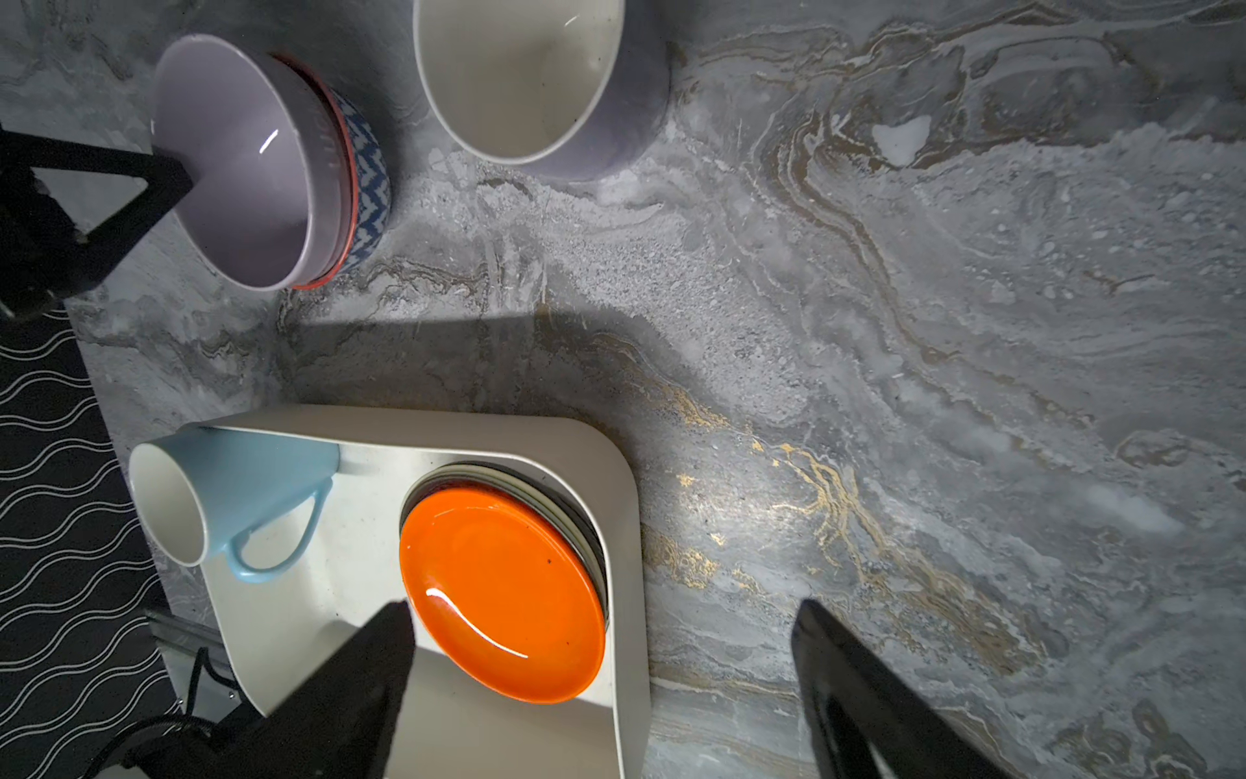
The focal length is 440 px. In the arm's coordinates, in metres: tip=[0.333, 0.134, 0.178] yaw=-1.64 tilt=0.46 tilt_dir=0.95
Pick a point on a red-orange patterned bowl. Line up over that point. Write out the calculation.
Red-orange patterned bowl: at (368, 183)
Spot straight below the gripper: (713, 405)
Error right in the picture ≈ -0.198 m
Error up in the picture ≈ 0.117 m
Picture right, in the arm's axes = (cos(yaw), sin(yaw)) = (cos(-1.64), sin(-1.64)) = (-0.069, -0.998)
Picture up, in the arm's axes = (-sin(yaw), cos(yaw)) = (0.998, -0.069)
Move = error right × picture right + error up × picture up = -0.198 × (-0.069, -0.998) + 0.117 × (0.998, -0.069) = (0.130, 0.190) m
Goal = tip + move = (0.333, 0.134) + (0.130, 0.190) = (0.463, 0.324) m
Distance to move = √(0.130² + 0.190²) = 0.230 m
Lined up to begin with (within 0.02 m)? 0.230 ≥ 0.02, so no
